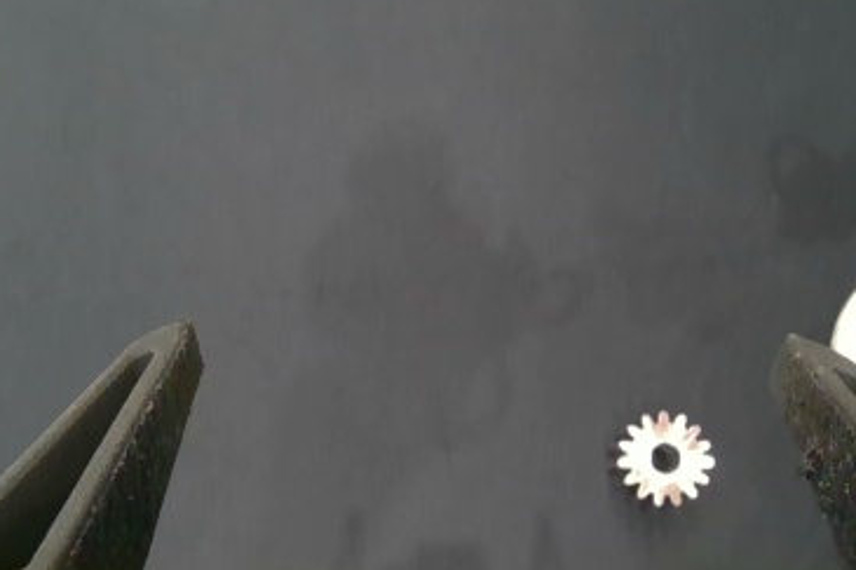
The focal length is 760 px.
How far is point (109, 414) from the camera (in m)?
0.099
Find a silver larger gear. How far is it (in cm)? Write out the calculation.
Pixel: (667, 460)
Edges: (629, 428), (698, 487)
Size in the image = sqrt((698 - 629)^2 + (487 - 428)^2) = 91 px
True size: about 4.9 cm
Distance = focal length * true size / size in the image = 760 * 4.9 / 91 = 40.9 cm
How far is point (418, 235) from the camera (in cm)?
46.0
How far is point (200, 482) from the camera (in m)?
0.436
